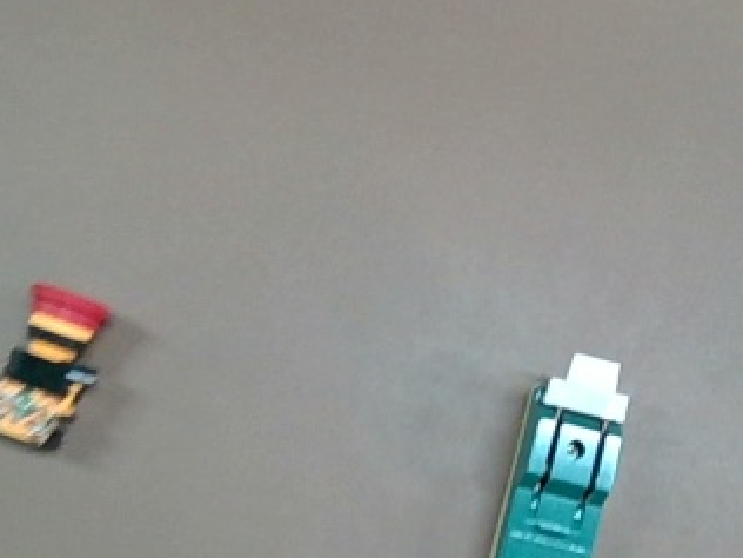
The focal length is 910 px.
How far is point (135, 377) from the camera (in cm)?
46.1
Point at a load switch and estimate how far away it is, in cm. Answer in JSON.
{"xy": [558, 509], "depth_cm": 43.2}
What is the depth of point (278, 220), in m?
0.479
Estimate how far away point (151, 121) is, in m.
0.483
